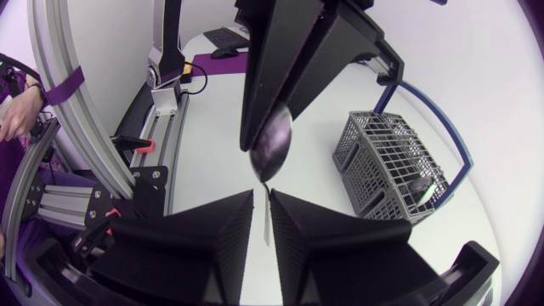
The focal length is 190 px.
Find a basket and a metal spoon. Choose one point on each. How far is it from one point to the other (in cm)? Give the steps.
Basket: at (391, 166), depth ~ 24.4 cm
Metal spoon: at (272, 146), depth ~ 8.2 cm
Difference across the image ~ 19.1 cm
Depth difference = 24.4 - 8.2 = 16.2 cm
Straight-line distance = sqrt(difference across the image**2 + depth difference**2) = sqrt(19.1**2 + 16.2**2) = 25.0 cm
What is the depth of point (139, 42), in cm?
183.8
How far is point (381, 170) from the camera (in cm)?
24.3
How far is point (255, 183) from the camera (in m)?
0.347
